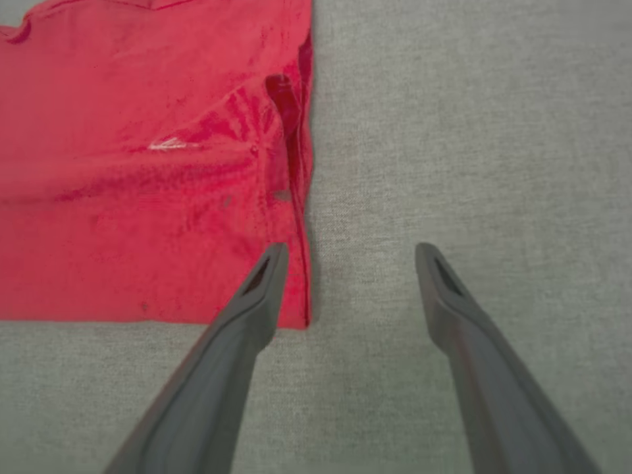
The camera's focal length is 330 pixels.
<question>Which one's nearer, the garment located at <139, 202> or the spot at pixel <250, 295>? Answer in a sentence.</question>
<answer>Out of the garment located at <139, 202> and the spot at pixel <250, 295>, closest to the camera is the spot at pixel <250, 295>.</answer>
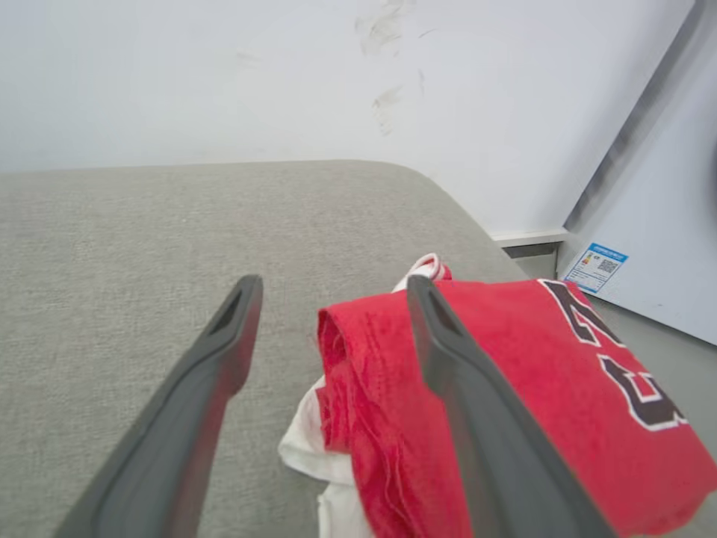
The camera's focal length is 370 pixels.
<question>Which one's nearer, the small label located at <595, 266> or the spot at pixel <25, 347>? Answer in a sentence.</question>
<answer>Out of the small label located at <595, 266> and the spot at pixel <25, 347>, closest to the camera is the spot at pixel <25, 347>.</answer>
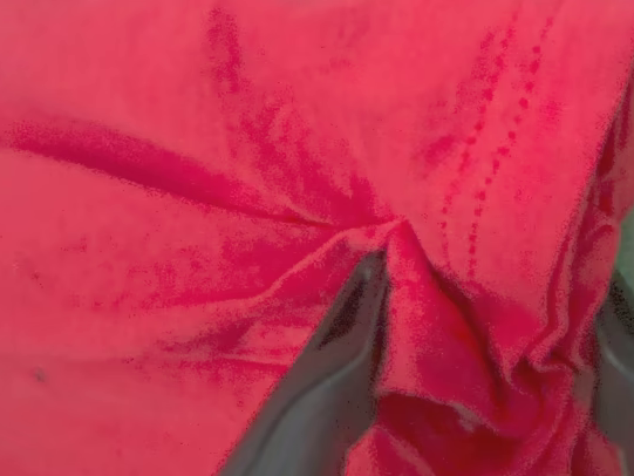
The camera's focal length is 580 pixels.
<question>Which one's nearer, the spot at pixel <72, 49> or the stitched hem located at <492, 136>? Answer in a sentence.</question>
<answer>Out of the spot at pixel <72, 49> and the stitched hem located at <492, 136>, closest to the camera is the stitched hem located at <492, 136>.</answer>
